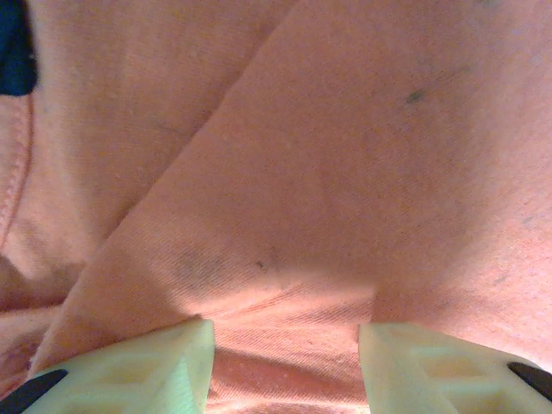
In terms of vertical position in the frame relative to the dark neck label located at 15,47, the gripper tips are further down.
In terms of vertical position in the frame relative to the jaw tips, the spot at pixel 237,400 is further down.
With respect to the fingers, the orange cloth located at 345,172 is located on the right.
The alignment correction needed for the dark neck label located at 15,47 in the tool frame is 50 mm to the left and 71 mm up.
